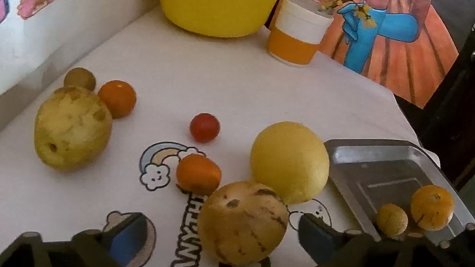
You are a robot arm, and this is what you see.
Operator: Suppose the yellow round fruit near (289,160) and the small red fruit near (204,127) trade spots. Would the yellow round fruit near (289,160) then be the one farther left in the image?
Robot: yes
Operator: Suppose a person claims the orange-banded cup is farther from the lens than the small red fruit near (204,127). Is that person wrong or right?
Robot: right
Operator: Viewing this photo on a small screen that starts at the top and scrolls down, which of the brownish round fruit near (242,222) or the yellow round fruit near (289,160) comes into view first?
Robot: the yellow round fruit
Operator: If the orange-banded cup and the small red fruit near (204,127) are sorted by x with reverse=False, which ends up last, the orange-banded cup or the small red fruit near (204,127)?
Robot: the orange-banded cup
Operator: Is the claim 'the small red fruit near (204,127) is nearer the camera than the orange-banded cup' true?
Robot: yes
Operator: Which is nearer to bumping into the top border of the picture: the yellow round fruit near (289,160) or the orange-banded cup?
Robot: the orange-banded cup
